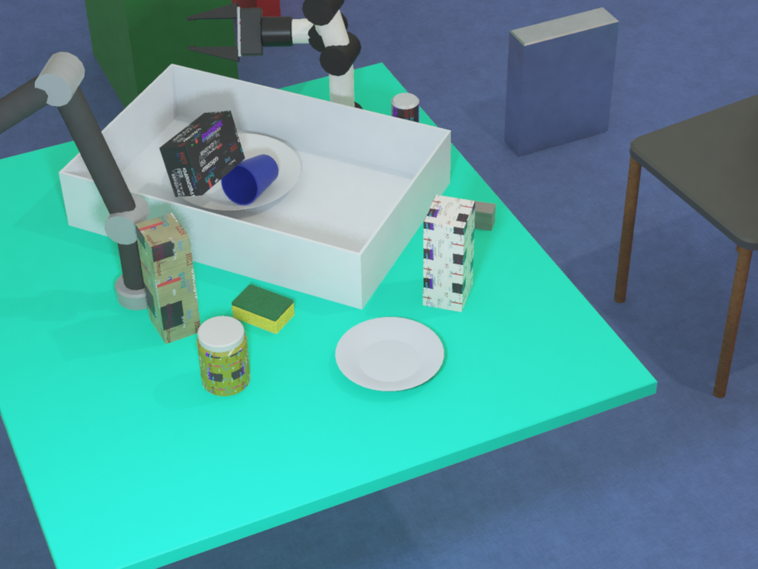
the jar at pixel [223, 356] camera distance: 2.33 metres
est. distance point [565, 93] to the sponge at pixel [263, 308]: 1.76 metres
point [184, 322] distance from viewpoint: 2.48 metres
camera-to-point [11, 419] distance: 2.36 metres
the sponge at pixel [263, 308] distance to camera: 2.50 metres
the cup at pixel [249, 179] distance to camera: 2.81 metres
